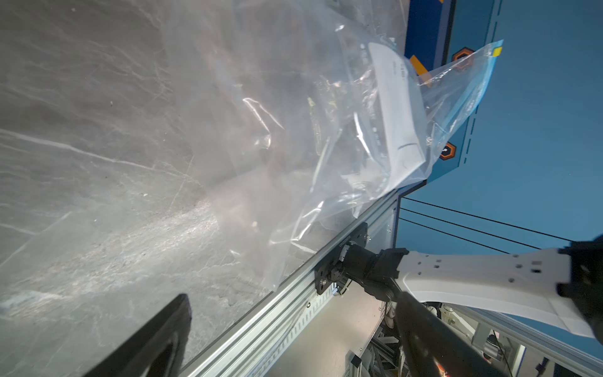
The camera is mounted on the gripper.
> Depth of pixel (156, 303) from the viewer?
20.9 centimeters
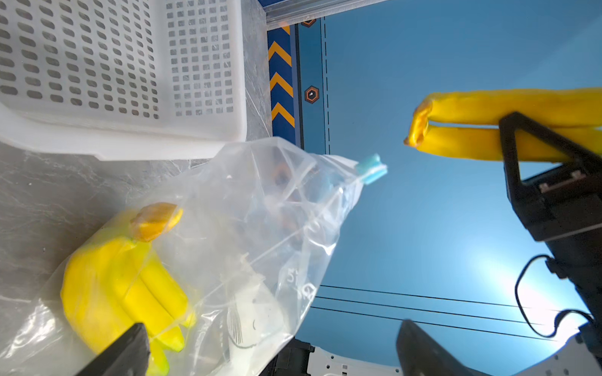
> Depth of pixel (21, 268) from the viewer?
17.8 centimeters
